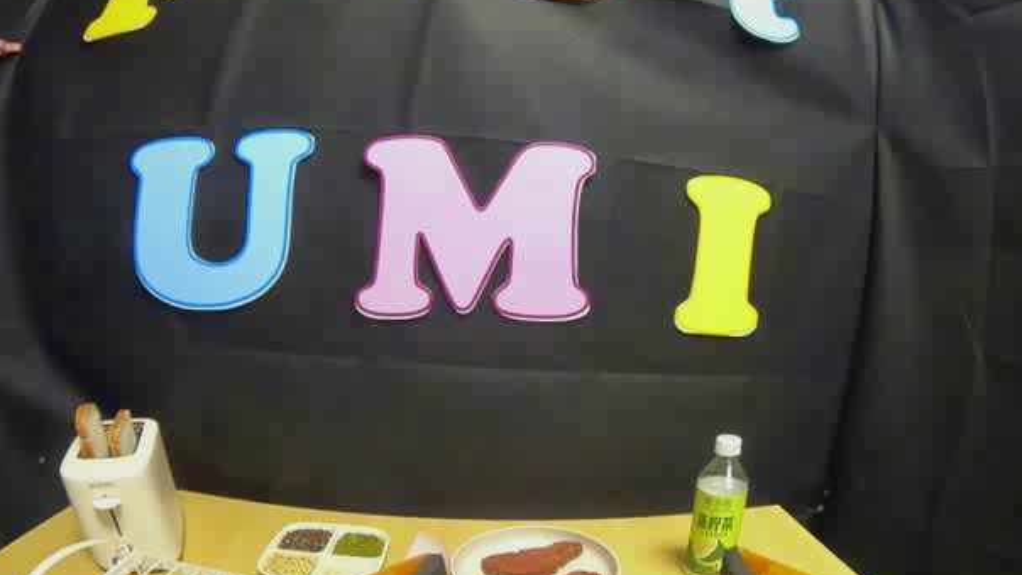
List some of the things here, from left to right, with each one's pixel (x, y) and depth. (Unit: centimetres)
1. blue letter U: [166, 262], 64.1 cm
2. purple letter M: [532, 210], 78.4 cm
3. yellow letter: [730, 207], 87.7 cm

